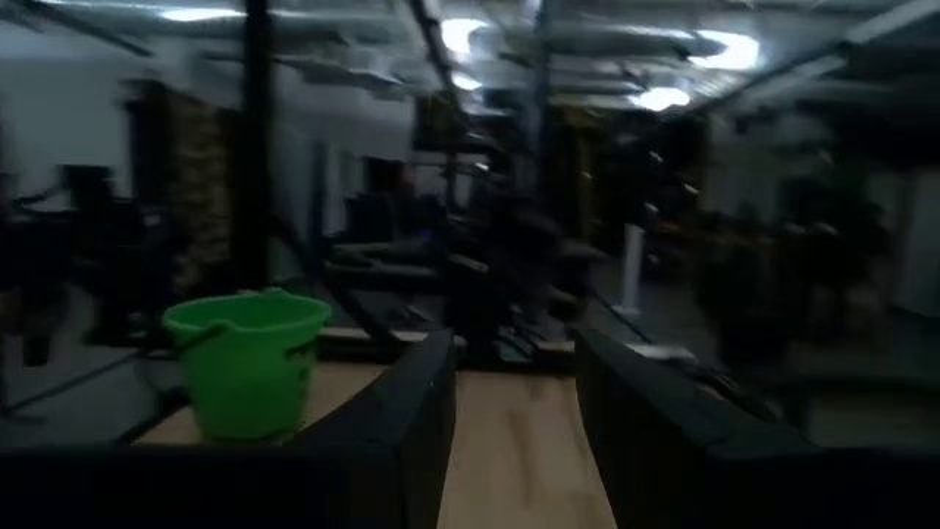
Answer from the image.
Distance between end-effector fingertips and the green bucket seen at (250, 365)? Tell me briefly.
Measured from the fingertips, the green bucket seen at (250, 365) is 43.1 centimeters away.
